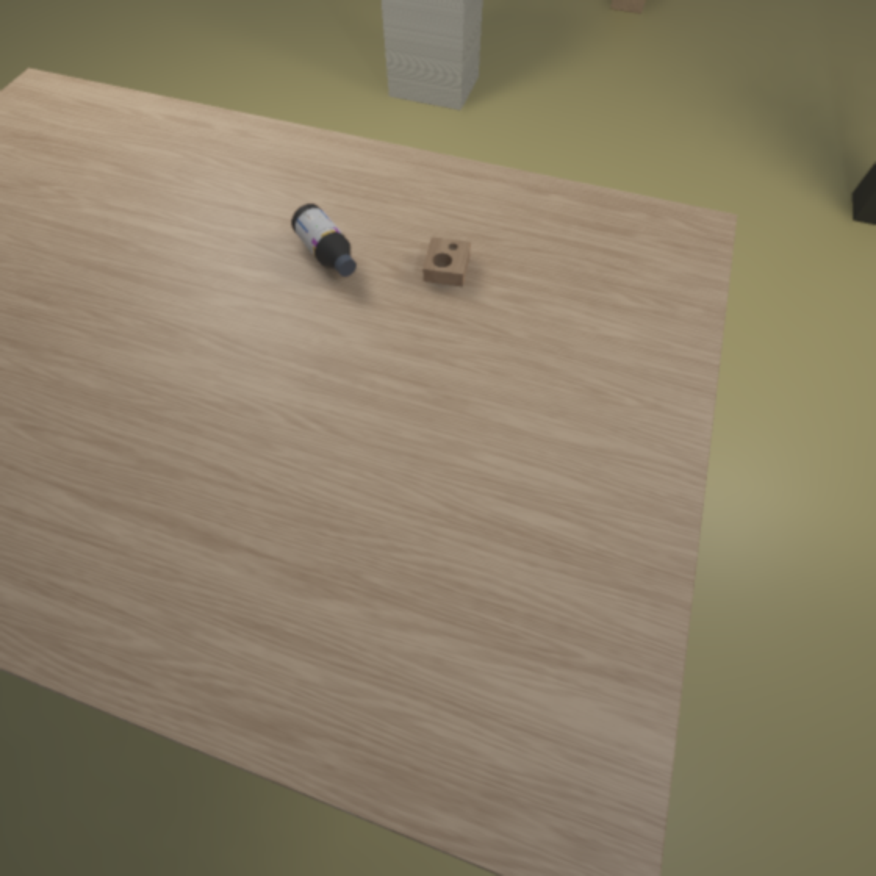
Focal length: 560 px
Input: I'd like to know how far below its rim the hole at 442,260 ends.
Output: About 19 millimeters.
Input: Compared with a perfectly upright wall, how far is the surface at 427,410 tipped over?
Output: About 90 deg.
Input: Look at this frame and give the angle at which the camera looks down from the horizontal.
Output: About 61 deg.
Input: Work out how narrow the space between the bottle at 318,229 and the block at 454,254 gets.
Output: About 99 millimeters.
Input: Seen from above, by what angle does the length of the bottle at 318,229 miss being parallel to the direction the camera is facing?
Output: About 34 deg.
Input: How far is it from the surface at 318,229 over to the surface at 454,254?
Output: About 206 millimeters.
